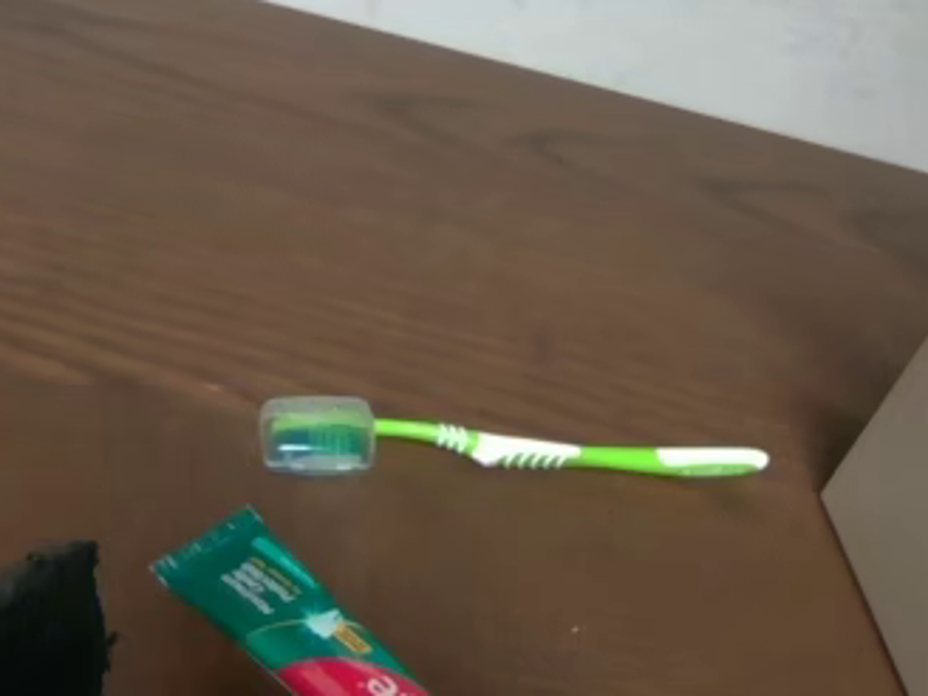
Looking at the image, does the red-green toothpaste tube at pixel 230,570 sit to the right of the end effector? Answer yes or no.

no

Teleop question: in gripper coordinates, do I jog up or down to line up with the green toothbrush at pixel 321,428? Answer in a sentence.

In gripper coordinates, the vertical direction toward the green toothbrush at pixel 321,428 is down.

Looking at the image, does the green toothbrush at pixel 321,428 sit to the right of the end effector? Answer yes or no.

no

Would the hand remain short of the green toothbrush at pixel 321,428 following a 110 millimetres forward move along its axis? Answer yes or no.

yes

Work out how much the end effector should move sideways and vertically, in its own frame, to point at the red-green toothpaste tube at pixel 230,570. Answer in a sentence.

The alignment correction needed for the red-green toothpaste tube at pixel 230,570 in the gripper's frame is 83 millimetres left and 121 millimetres down.

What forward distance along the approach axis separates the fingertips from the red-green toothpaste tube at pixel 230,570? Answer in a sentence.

The forward offset of the red-green toothpaste tube at pixel 230,570 from the gripper's fingertips along the gripper's axis is 122 millimetres.

